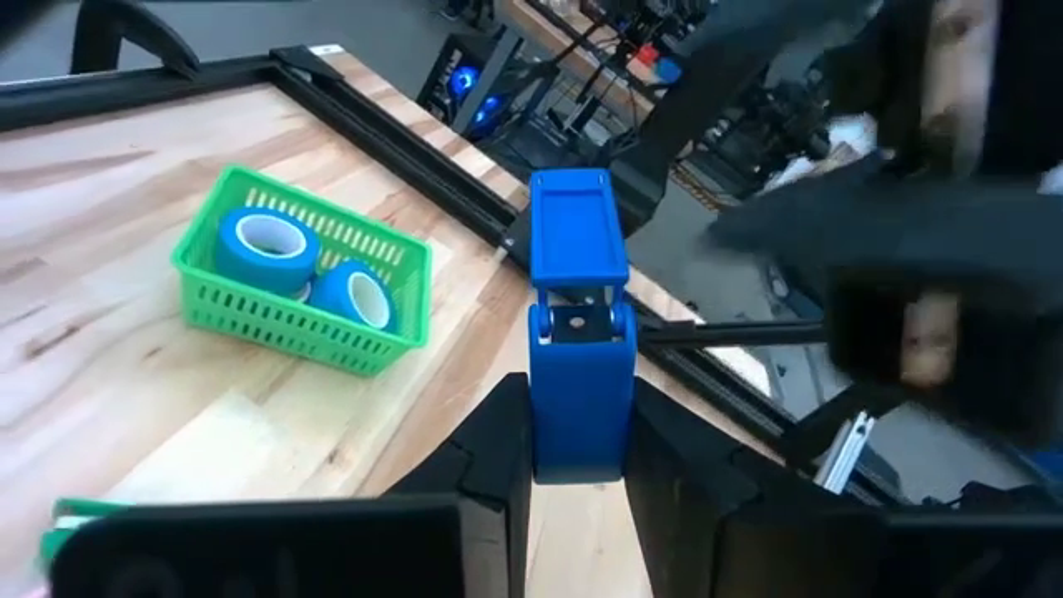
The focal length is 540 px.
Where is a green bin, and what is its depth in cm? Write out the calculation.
Location: (226, 306)
Opposite edges: (185, 232), (426, 331)
Apparent size = sqrt((426 - 185)**2 + (331 - 232)**2) = 261 px
Physical size ~ 15.1 cm
Distance from the camera = focal length * physical size / apparent size = 540 * 15.1 / 261 = 31.2 cm
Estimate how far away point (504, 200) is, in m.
0.649
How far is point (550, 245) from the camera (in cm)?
9.4
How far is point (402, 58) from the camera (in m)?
3.156
